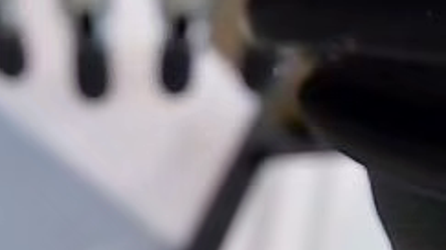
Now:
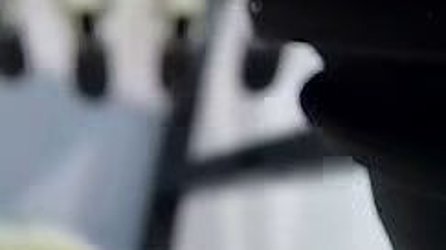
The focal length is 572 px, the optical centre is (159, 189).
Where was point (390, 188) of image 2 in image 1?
on the gripper
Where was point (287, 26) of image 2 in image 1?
on the gripper
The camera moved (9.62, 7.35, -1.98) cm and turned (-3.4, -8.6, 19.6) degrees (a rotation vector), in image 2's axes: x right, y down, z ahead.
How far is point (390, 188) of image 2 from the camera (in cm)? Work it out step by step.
In image 1: it moves with the camera, so can't triangulate
Depth by eye ~ 8.5 cm
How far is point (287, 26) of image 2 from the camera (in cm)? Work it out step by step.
In image 1: it moves with the camera, so can't triangulate
Depth by eye ~ 7.4 cm
